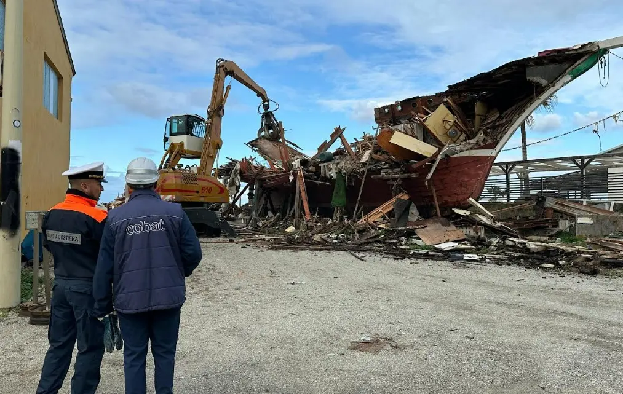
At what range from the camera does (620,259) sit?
885 centimetres

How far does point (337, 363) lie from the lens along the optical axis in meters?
3.91

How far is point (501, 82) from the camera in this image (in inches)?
564

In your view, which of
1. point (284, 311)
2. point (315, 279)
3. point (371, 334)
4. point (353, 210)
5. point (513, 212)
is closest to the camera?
point (371, 334)

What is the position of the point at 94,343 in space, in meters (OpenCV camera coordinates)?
(-1.48, 1.00, 2.93)

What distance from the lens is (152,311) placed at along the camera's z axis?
8.88 ft

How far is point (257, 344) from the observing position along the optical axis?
4.46 metres

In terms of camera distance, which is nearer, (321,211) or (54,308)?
(54,308)

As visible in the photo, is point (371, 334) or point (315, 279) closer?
point (371, 334)

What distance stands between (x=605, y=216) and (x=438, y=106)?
21.8 ft

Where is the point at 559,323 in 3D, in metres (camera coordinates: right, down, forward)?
(2.93, 1.49, 5.09)

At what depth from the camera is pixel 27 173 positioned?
8297 mm

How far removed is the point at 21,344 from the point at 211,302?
2.42m

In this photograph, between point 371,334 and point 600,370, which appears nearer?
point 600,370

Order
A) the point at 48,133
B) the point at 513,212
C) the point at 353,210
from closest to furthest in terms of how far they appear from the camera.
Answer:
the point at 48,133 → the point at 513,212 → the point at 353,210

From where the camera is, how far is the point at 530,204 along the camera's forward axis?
14.4 m

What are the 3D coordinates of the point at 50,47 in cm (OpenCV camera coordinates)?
(-617, -353, 1016)

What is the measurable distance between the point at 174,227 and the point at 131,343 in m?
0.76

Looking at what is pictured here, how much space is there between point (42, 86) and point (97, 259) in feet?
27.3

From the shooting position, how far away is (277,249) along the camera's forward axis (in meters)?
13.0

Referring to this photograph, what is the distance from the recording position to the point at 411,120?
54.5 feet

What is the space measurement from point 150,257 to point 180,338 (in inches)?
91.9

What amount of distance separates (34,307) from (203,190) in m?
9.81
